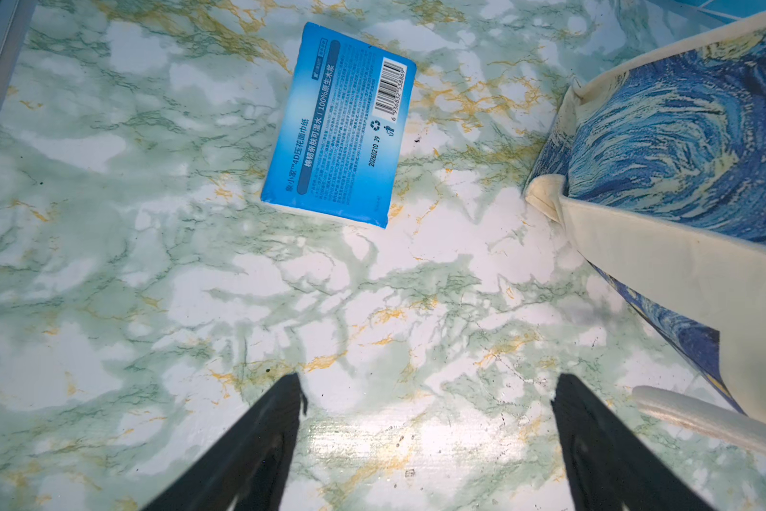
**Question:** Give me the width of the blue tissue pack, please.
(a) 87 mm
(b) 43 mm
**Answer:** a

**Question:** How long do you think the blue tissue pack is?
(a) 128 mm
(b) 270 mm
(c) 186 mm
(d) 393 mm
**Answer:** a

**Question:** what depth is the blue tissue pack at
(a) 240 mm
(b) 372 mm
**Answer:** a

